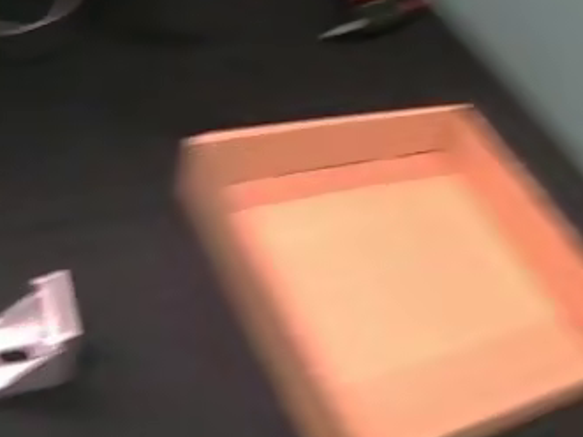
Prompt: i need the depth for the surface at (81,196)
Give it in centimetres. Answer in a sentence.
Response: The surface at (81,196) appears at a camera distance of 38.7 cm.

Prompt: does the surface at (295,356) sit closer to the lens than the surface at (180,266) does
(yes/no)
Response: yes

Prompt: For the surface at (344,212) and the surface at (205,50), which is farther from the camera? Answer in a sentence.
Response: Ranking the surface at (344,212) and the surface at (205,50) by depth, the farther comes out as the surface at (205,50).

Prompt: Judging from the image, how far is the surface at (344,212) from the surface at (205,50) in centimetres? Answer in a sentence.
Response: distance from the surface at (344,212) to the surface at (205,50) is roughly 16.9 cm

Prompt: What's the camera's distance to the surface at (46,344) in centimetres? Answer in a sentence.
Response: The distance between the lens and the surface at (46,344) is 28.7 cm.

